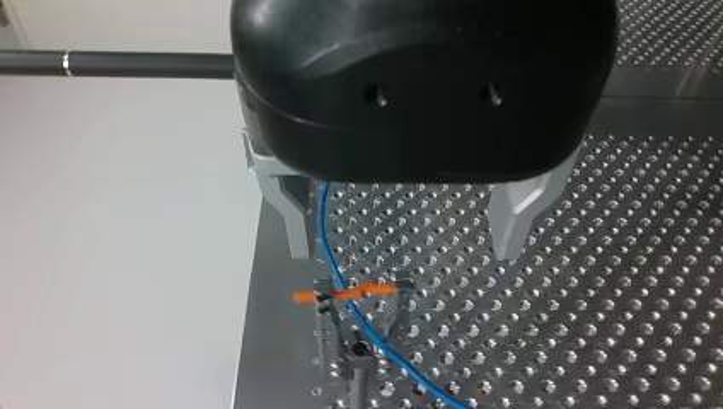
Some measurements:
Compute the depth of pixel (406, 46) in camera coordinates.
Answer:
It's about 7.0cm away.
Which is farther away in this picture, pixel (607, 305) or pixel (423, 29)?
Answer:
Pixel (607, 305).
Relative to the camera, is pixel (38, 120) farther off than pixel (462, 314)?
Answer:
Yes
depth of pixel (232, 94)
Answer:
Roughly 59.5cm.
What's the depth to pixel (585, 336)?
Answer:
Depth: 34.8cm.
How far is pixel (607, 305) located from pixel (423, 29)?
Answer:
Roughly 35.3cm.
Checking: how far is pixel (232, 94) from pixel (462, 314)?
Answer:
Just about 38.7cm.
